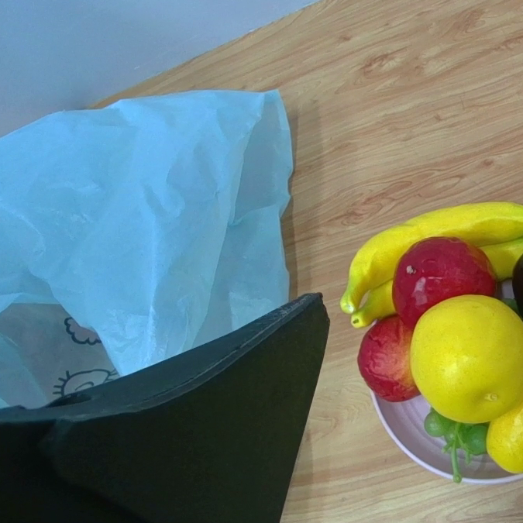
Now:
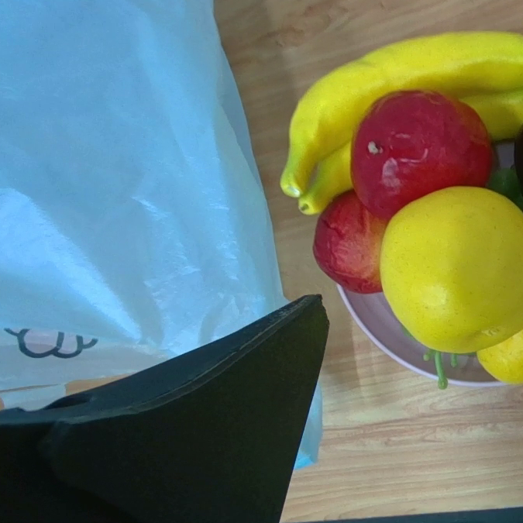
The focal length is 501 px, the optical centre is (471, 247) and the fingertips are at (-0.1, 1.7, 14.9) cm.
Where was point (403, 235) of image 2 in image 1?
[427, 322]
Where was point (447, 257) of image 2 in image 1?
[458, 333]
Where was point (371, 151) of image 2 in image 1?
[408, 272]
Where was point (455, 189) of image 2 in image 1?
[466, 295]
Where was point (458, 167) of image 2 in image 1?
[469, 283]
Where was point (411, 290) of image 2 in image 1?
[431, 358]
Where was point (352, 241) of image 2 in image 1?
[389, 349]
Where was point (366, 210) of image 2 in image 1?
[401, 323]
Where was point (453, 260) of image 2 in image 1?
[463, 334]
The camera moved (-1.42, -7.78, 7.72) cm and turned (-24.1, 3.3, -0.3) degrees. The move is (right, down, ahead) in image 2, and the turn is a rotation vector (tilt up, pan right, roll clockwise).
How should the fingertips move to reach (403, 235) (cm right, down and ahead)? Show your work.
Same point in image 1: (427, 322)
Lens distortion: small
Without the rotation = (427, 322) rotated by (24.1, -3.3, 0.3) degrees = (396, 107)
Shift in y = 107 - 235 = -128 px
Pixels from centre = 107 - 247 = -140 px
Depth = (focal length * move down - pixels from centre * move ahead) / shift = (501 * (-7.78) - (-140) * 7.72) / (-128) = (-3897.78 - (-1080.8)) / (-128) = -2816.98 / (-128) = 22.0 cm
Right of the camera = (x - centre x) * depth / focal length = (403 - 471) * 22.0 / 501 = -3.0 cm
Down from the camera = (y - centre y) * depth / focal length = (235 - 247) * 22.0 / 501 = -0.5 cm
From the fingertips = (right, down, depth) - fingertips = (-3.0, -0.5, 22.0) - (-0.1, 1.7, 14.9) = (-2.9, -2.2, 7.1) cm
Would closing now pinch that exact spot? no
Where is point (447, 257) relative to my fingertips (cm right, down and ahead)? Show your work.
Same point in image 1: (458, 333)
Lens distortion: small
Without the rotation = (458, 333) rotated by (24.1, -3.3, 0.3) degrees = (428, 118)
Shift in y = 118 - 257 = -139 px
Pixels from centre = 118 - 247 = -129 px
Depth = (focal length * move down - pixels from centre * move ahead) / shift = (501 * (-7.78) - (-129) * 7.72) / (-139) = (-3897.78 - (-995.88)) / (-139) = -2901.9 / (-139) = 20.9 cm
Right of the camera = (x - centre x) * depth / focal length = (447 - 471) * 20.9 / 501 = -1.0 cm
Down from the camera = (y - centre y) * depth / focal length = (257 - 247) * 20.9 / 501 = 0.4 cm
From the fingertips = (right, down, depth) - fingertips = (-1.0, 0.4, 20.9) - (-0.1, 1.7, 14.9) = (-0.9, -1.3, 6.0) cm
Would closing now pinch that exact spot? no
